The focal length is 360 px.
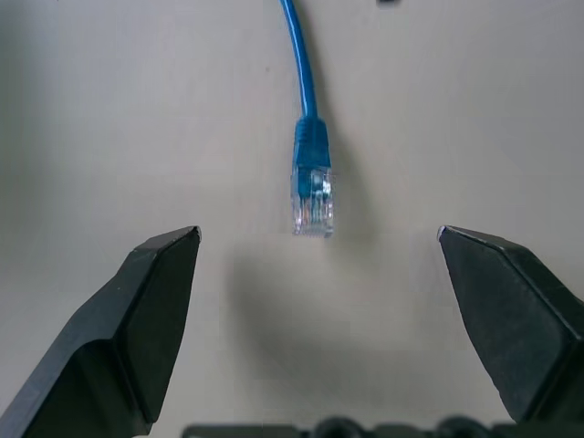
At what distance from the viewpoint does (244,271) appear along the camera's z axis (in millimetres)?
121

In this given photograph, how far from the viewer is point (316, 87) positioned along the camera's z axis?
13.0 centimetres

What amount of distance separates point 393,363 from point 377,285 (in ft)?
0.08

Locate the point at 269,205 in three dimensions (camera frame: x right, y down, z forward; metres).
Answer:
(-0.008, -0.005, 0.124)

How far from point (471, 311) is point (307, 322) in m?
0.05

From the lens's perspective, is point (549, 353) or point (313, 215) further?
point (313, 215)

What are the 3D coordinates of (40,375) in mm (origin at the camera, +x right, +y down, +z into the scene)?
(-40, 24, 56)

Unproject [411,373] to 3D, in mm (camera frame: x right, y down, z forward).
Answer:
(36, 46, 108)

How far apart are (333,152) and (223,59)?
2.21 inches

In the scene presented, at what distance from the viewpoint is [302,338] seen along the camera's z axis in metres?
0.12

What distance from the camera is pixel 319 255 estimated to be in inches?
4.76

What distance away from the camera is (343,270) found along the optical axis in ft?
0.39

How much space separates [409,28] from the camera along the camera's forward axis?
0.426 ft

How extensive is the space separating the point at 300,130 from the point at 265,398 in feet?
0.28

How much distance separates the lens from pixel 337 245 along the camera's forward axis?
121 mm

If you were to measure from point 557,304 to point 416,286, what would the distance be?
53 mm

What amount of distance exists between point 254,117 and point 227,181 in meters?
0.03

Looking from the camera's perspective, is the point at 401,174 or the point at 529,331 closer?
the point at 529,331

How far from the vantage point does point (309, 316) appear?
0.12 m

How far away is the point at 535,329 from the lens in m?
0.07
